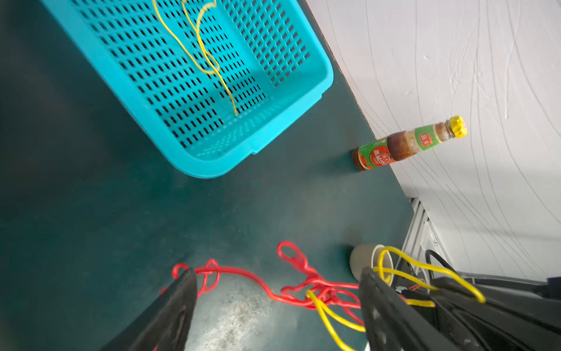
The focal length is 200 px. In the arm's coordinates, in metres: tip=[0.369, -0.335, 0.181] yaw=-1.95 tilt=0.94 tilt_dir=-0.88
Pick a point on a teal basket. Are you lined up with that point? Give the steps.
Teal basket: at (260, 38)
Going straight down, the gripper lands at: (192, 257)
Offset right in the image ~ 0.055 m
Offset up in the image ~ 0.303 m
Image right, in the arm's axes = (cos(yaw), sin(yaw)) = (cos(-1.95), sin(-1.95)) = (-0.370, -0.929)
Image up, in the arm's axes = (-sin(yaw), cos(yaw)) = (0.929, -0.370)
Move = offset right * image right + offset up * image up = 0.055 * (-0.370, -0.929) + 0.303 * (0.929, -0.370) = (0.261, -0.163) m
Target = tip + move = (0.369, -0.335) + (0.261, -0.163) = (0.630, -0.498) m
Distance to move = sqrt(0.261**2 + (-0.163)**2) = 0.308 m
Lined up (within 0.02 m)? 0.308 >= 0.02, so no
